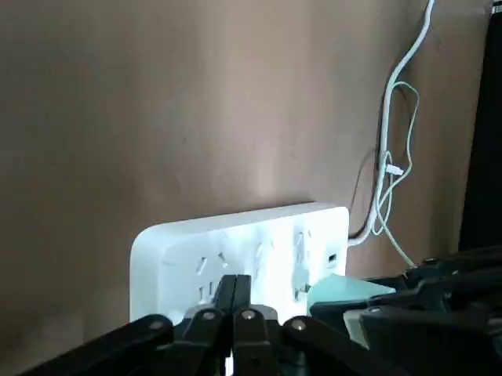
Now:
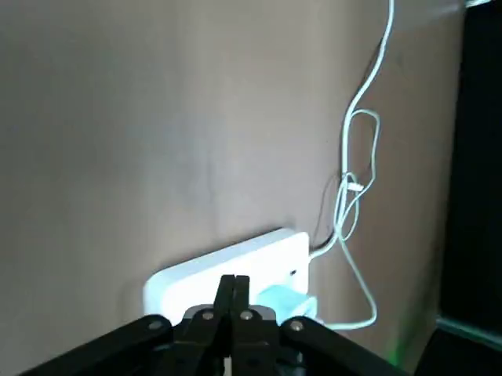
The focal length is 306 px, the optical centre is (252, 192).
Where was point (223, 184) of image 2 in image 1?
[252, 122]
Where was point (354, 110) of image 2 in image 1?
[396, 81]
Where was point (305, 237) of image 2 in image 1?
[345, 213]
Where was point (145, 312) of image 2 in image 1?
[128, 286]
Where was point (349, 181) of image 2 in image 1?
[387, 162]
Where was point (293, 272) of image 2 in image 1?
[332, 256]
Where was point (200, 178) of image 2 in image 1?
[223, 103]
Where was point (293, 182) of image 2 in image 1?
[331, 147]
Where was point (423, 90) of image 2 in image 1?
[454, 86]
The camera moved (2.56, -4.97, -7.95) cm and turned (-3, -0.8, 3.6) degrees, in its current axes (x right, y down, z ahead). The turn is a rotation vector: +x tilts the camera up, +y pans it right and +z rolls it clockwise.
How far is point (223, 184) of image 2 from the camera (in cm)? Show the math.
In image 1: (252, 122)
Lens distortion: small
Corrected for the turn = (252, 122) rotated by (3, 0.8, -3.6) degrees = (251, 105)
Disparity in y = 105 - 184 = -79 px
Pixels from centre = 105 - 192 = -87 px
Depth = (focal length * move down - pixels from centre * move ahead) / disparity = (306 * (-4.97) - (-87) * (-7.95)) / (-79) = (-1520.82 - 691.65) / (-79) = -2212.47 / (-79) = 28.0 cm
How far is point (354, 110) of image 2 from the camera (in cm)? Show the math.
In image 1: (396, 81)
Lens distortion: small
Corrected for the turn = (396, 81) rotated by (3, 0.8, -3.6) degrees = (396, 52)
Disparity in y = 52 - 110 = -58 px
Pixels from centre = 52 - 192 = -140 px
Depth = (focal length * move down - pixels from centre * move ahead) / disparity = (306 * (-4.97) - (-140) * (-7.95)) / (-58) = (-1520.82 - 1113) / (-58) = -2633.82 / (-58) = 45.4 cm
